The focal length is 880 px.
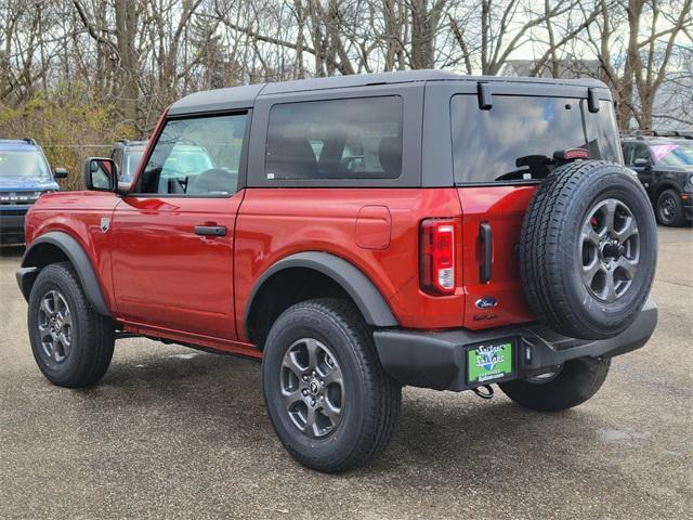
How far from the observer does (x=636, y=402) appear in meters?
5.42

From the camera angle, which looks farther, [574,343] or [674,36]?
[674,36]

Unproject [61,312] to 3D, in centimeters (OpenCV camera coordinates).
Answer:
(-188, 35, 582)

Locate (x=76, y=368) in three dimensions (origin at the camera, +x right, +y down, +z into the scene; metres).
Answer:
(-1.72, 0.69, 5.61)

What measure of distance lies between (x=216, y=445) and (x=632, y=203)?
2.40m

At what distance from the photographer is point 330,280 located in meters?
4.25

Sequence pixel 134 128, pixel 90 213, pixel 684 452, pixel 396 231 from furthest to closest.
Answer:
1. pixel 134 128
2. pixel 90 213
3. pixel 684 452
4. pixel 396 231

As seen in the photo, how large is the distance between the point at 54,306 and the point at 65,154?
15.3 m

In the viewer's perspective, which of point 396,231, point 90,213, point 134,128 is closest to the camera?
point 396,231

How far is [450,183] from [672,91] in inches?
1069

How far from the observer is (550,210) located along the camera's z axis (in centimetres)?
373

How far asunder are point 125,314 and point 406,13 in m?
17.9

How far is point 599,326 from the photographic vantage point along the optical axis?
382 centimetres

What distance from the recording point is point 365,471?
4188mm

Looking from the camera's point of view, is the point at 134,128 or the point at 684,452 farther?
the point at 134,128

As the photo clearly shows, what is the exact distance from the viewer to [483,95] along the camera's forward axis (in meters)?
3.97

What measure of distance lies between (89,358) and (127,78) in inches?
850

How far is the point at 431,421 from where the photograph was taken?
5.00 m

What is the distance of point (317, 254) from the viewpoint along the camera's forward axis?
4105 millimetres

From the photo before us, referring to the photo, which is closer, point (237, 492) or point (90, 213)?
point (237, 492)

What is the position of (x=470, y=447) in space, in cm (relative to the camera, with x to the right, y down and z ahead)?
(64, 97, 457)

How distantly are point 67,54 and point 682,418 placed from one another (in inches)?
1037

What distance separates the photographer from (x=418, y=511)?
12.2 ft
